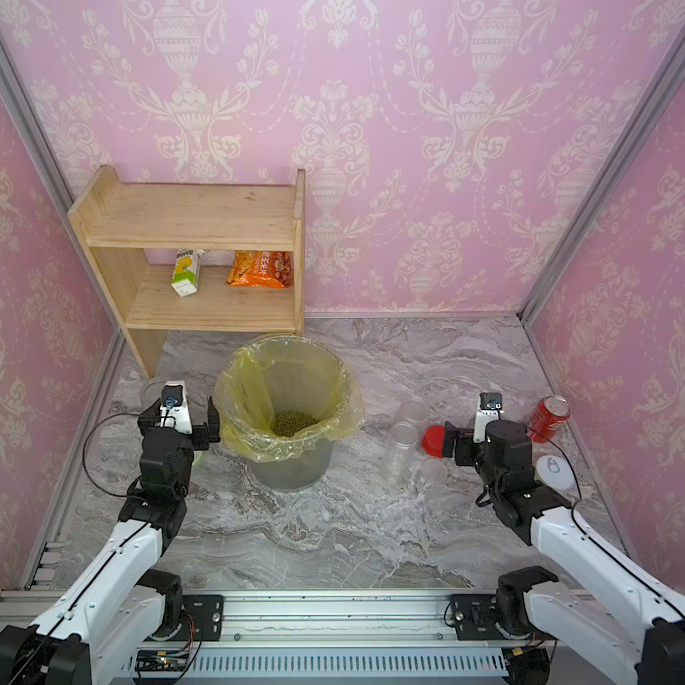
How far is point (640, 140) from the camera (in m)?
0.84
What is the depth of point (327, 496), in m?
0.90
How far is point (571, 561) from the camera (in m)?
0.53
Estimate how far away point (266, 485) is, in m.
0.91
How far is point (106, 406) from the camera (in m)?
1.06
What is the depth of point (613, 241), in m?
0.92
